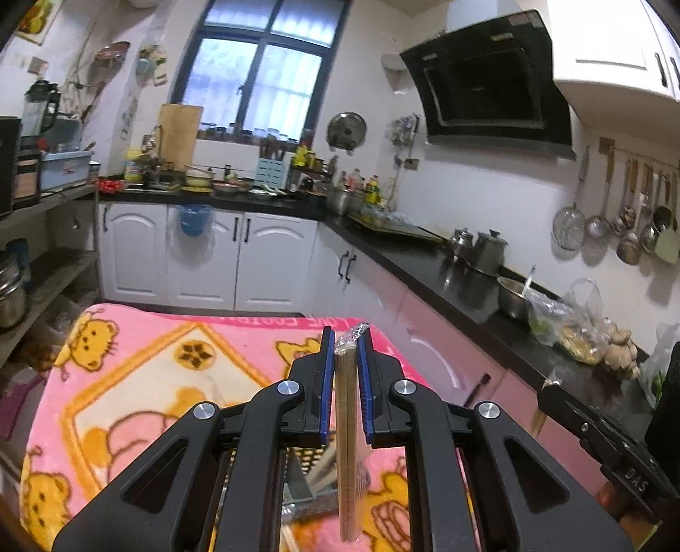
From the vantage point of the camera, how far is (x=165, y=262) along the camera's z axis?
48.76 inches

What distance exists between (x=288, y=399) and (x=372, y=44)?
246.4cm

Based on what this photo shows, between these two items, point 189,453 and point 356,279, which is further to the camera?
point 356,279

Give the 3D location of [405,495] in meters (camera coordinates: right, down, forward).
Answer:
(0.097, 0.329, 0.298)

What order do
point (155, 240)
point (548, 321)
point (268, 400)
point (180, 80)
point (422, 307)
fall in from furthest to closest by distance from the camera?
point (180, 80) > point (155, 240) > point (422, 307) > point (548, 321) > point (268, 400)

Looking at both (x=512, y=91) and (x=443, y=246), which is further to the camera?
(x=443, y=246)

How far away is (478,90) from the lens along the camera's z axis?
2.896ft

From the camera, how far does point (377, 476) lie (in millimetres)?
329

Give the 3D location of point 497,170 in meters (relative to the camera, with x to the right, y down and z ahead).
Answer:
(0.742, -0.495, 1.045)

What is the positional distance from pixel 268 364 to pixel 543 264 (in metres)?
1.022

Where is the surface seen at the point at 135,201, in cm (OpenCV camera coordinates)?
(-103.8, -37.4, 104.9)

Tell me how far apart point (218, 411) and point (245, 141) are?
1.980 m

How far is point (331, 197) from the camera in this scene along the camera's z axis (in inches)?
60.03

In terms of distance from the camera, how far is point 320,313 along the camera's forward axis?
138.8 cm

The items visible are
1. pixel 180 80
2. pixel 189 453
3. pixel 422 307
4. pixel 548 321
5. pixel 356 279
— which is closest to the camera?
pixel 189 453

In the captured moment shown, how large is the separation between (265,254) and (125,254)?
81.9 cm

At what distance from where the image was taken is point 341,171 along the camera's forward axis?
6.305 ft

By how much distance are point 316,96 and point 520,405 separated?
2.163 metres

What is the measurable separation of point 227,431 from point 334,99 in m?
2.132

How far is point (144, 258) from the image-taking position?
1.176 metres

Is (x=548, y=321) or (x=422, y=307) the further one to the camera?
(x=422, y=307)

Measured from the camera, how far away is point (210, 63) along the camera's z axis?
1376mm

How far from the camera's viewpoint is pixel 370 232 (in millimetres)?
1187
